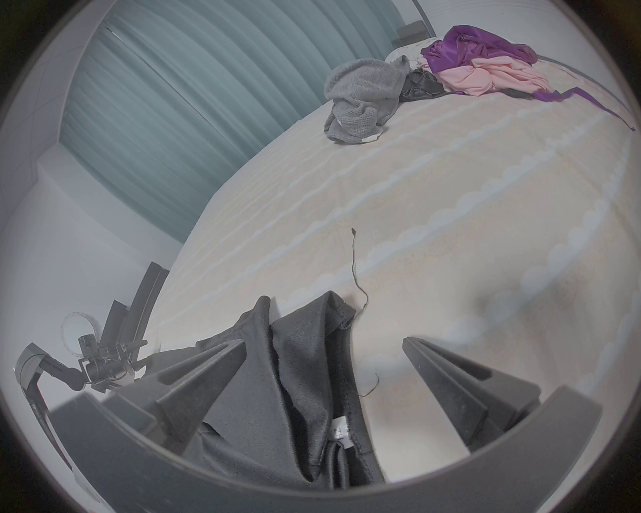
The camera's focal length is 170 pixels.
Question: Say the depth of the spot at (386, 231). Use cm. Just the number.
Answer: 14.4

Question: What distance separates the spot at (323, 100) from the spot at (396, 240) (cm)? Just the number.
Answer: 148.9

Question: From where this photo was taken, how far away is the spot at (454, 176) (cm)? Just the number.
Answer: 12.8

Question: Between the spot at (359, 202) and the spot at (438, 208), which is further from where the shot was taken?
Answer: spot at (359, 202)

